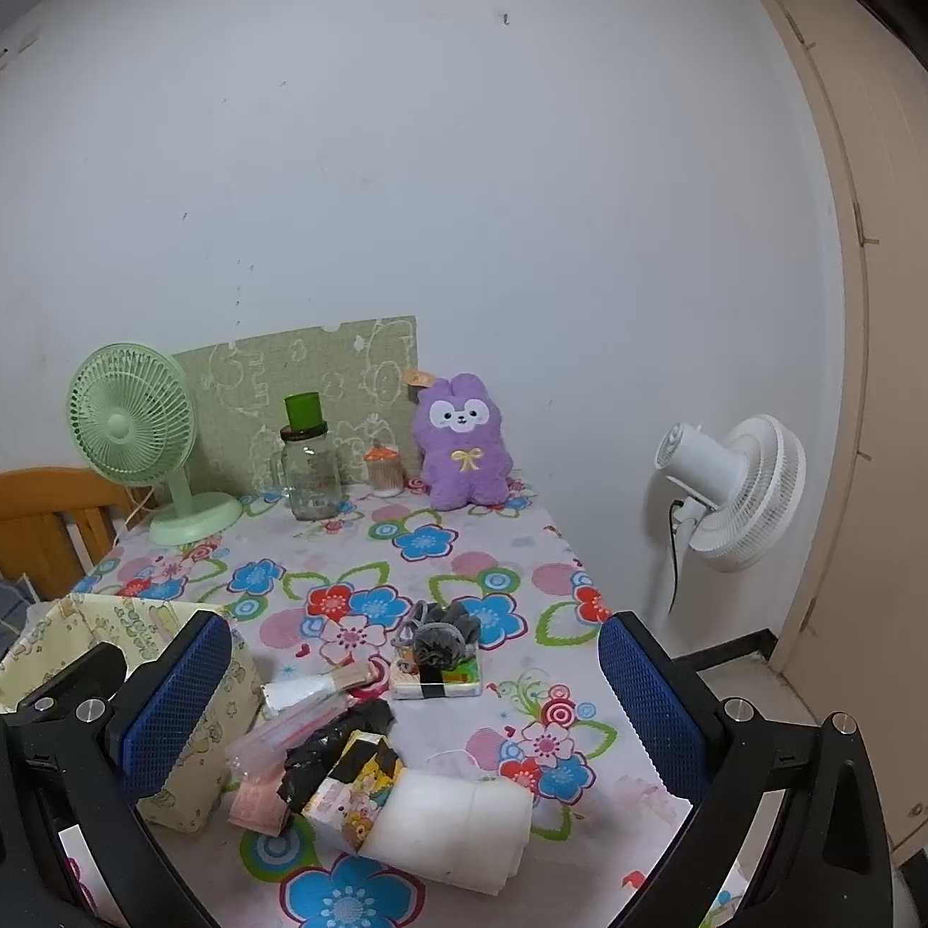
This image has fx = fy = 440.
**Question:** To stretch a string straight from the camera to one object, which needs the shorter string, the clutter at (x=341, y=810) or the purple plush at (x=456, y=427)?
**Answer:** The clutter

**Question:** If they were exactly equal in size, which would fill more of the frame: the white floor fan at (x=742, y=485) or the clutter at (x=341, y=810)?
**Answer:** The clutter

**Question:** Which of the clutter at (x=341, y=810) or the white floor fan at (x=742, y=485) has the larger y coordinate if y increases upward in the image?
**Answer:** The white floor fan

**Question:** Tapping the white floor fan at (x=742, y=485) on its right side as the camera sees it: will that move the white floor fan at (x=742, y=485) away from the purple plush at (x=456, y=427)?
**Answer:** No

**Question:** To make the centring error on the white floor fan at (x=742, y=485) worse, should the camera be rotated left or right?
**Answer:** Left

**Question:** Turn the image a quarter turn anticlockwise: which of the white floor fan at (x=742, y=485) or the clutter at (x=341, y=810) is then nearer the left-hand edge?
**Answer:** The white floor fan

